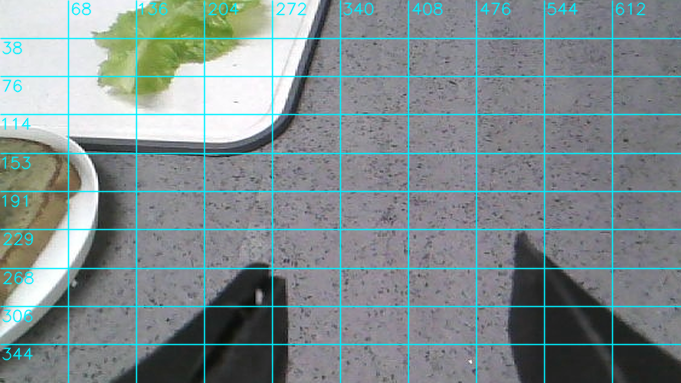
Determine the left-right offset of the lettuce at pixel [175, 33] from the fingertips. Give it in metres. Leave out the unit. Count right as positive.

-0.169

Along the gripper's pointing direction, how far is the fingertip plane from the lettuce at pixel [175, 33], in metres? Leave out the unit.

0.372

